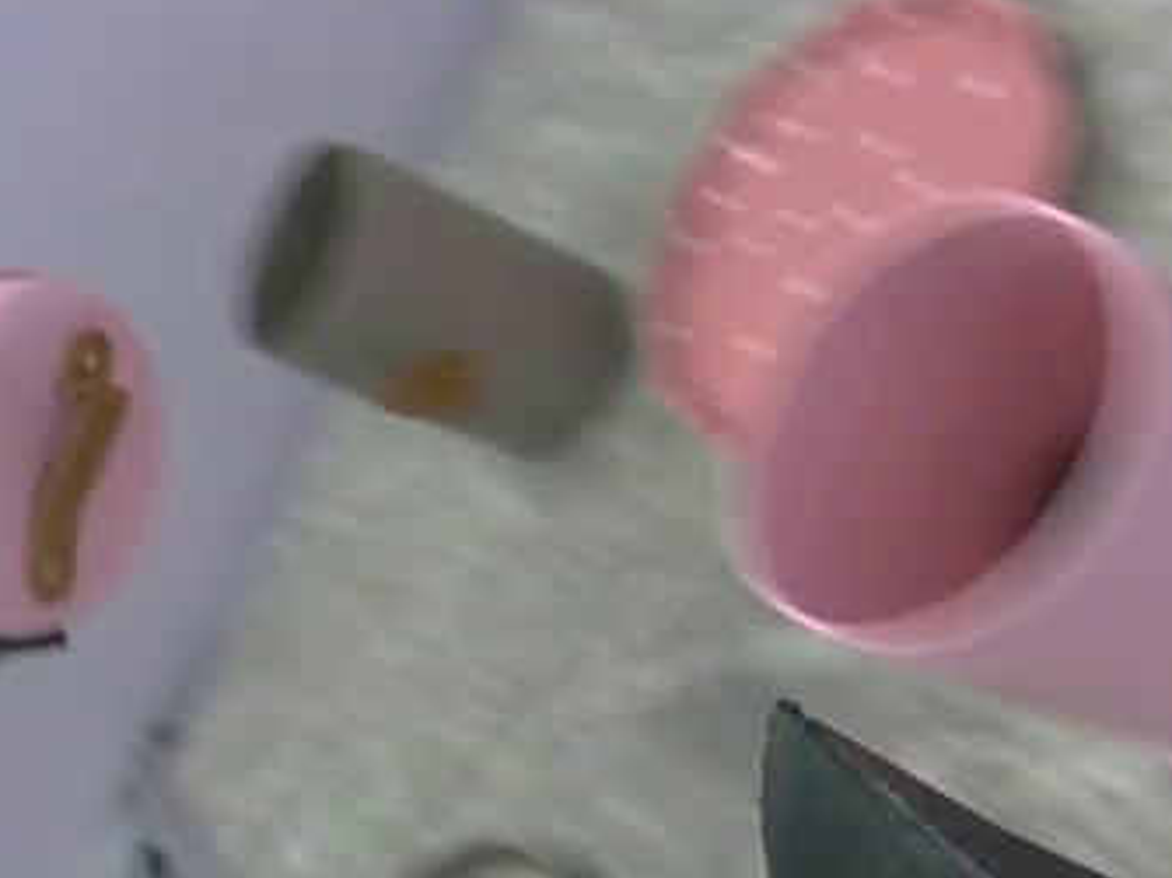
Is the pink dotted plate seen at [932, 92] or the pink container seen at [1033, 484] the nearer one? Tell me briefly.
It's the pink container.
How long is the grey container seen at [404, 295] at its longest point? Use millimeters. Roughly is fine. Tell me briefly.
Looks like 186 mm.
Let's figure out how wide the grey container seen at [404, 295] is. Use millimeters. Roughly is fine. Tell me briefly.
I'd put it at 97 mm.
